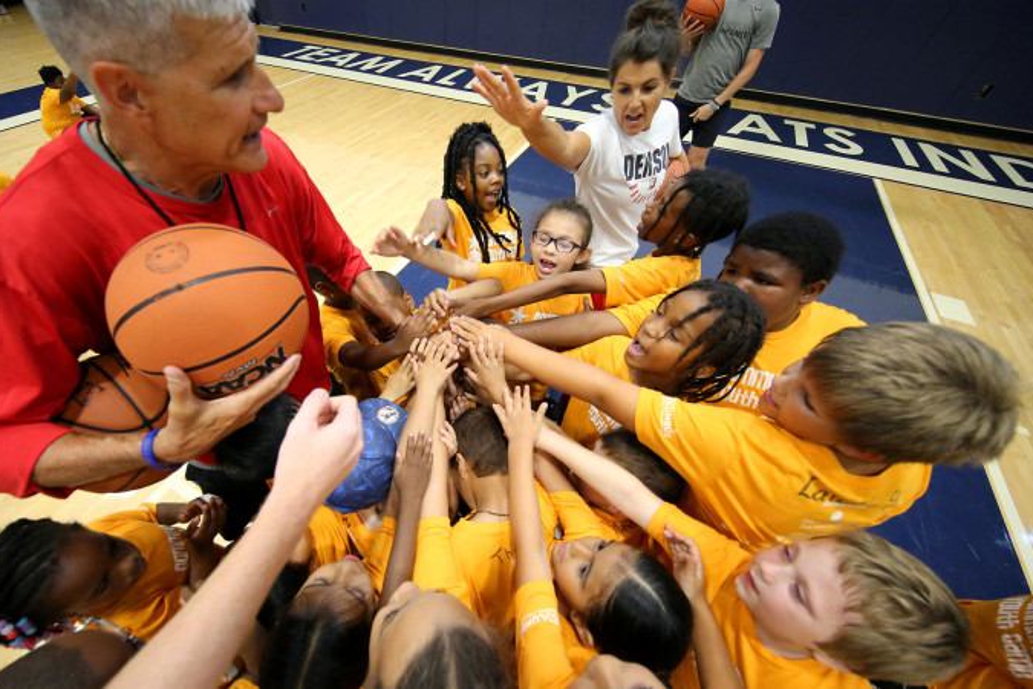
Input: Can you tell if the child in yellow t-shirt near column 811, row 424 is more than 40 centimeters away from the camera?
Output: Yes.
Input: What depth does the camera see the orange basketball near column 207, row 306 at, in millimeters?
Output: 661 millimeters.
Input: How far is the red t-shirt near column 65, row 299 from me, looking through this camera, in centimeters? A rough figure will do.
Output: 64 centimeters.
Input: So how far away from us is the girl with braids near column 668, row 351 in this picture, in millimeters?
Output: 932 millimeters.
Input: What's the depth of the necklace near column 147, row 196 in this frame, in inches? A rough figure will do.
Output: 27 inches.
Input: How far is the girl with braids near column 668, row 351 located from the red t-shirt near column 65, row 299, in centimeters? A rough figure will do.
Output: 85 centimeters.
